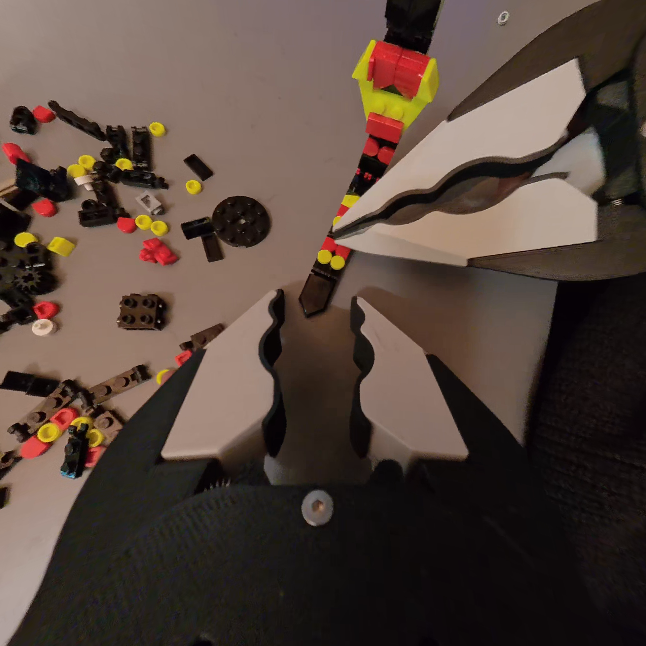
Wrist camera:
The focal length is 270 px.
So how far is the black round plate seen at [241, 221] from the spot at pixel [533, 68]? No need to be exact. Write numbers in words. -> fourteen centimetres
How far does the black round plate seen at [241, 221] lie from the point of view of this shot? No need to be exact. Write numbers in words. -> sixteen centimetres
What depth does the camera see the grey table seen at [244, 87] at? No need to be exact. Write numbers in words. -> eighteen centimetres
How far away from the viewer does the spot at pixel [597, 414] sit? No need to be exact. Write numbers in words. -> fourteen centimetres
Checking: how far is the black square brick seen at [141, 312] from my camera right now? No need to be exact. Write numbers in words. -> thirteen centimetres
